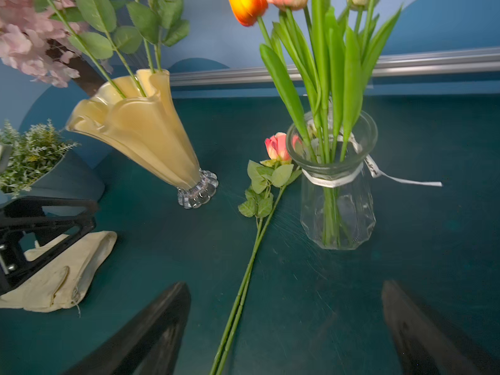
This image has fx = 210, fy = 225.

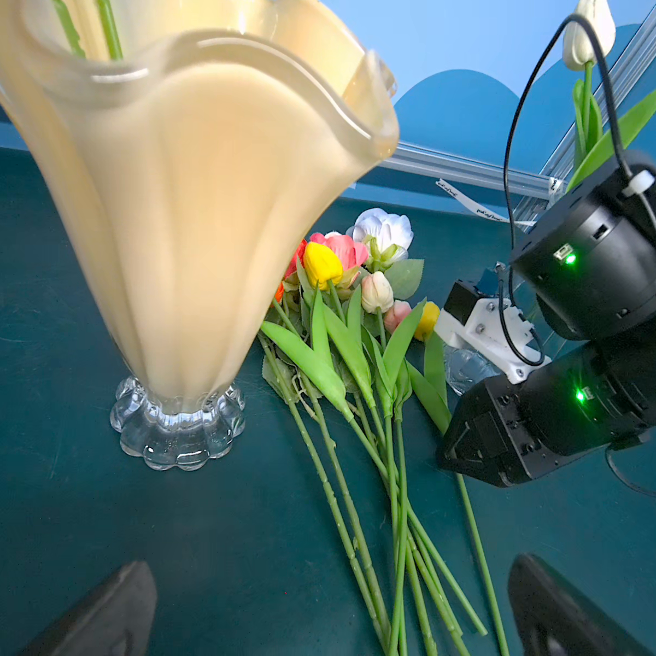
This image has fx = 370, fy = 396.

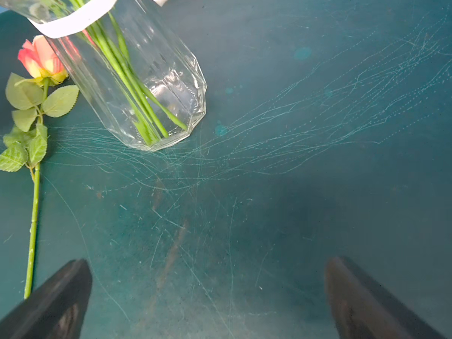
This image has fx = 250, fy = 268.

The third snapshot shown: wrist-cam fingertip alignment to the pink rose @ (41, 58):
22.6 cm to the left / 1.8 cm up.
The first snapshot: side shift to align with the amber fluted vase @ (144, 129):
20.3 cm to the left.
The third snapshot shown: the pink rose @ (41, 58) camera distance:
35.1 cm.
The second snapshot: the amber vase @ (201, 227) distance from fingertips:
9.8 cm.
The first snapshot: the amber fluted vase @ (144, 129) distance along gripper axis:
23.8 cm.
